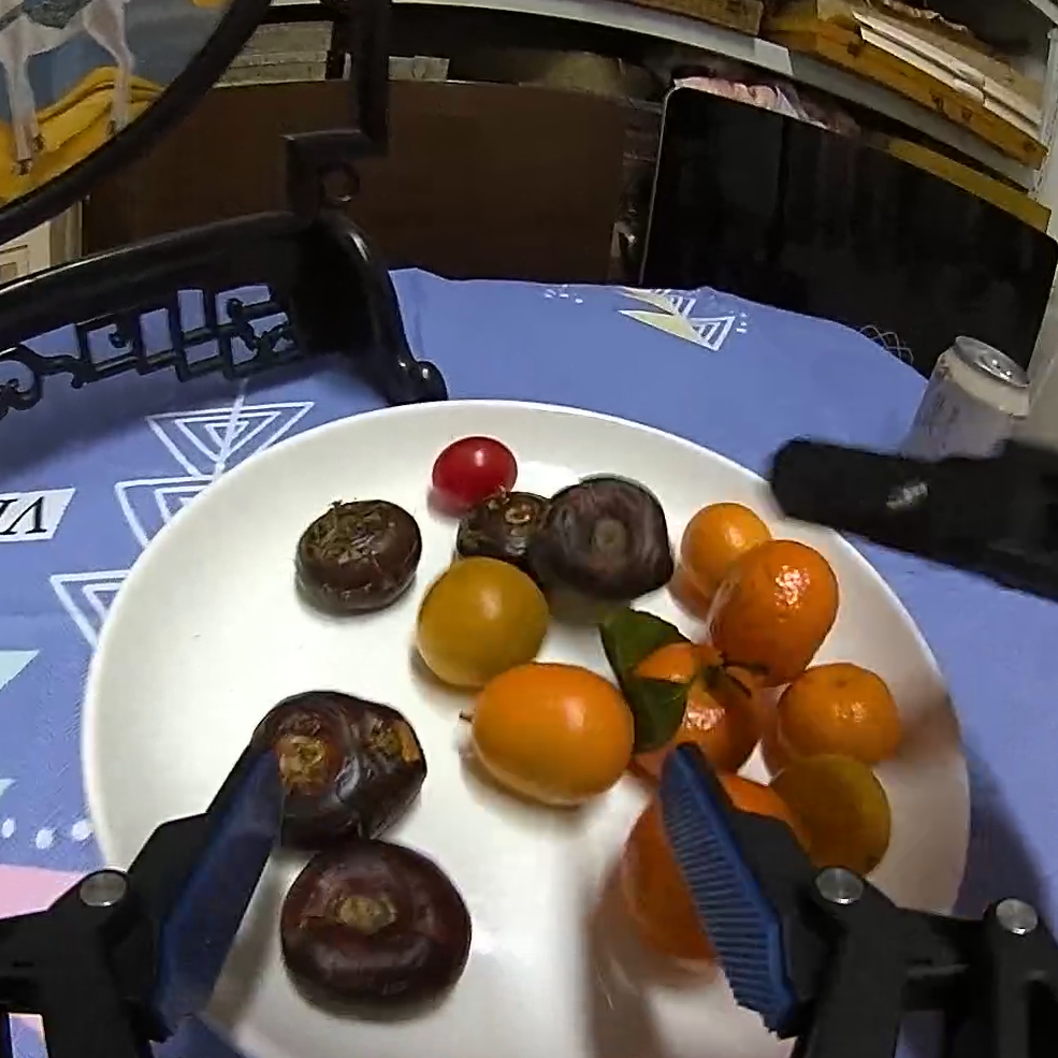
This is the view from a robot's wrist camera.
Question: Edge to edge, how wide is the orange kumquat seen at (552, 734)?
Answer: 4.1 cm

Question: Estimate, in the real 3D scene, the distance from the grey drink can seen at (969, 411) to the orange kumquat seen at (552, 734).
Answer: 31.0 cm

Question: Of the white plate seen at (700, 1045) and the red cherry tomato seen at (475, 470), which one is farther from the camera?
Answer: the red cherry tomato

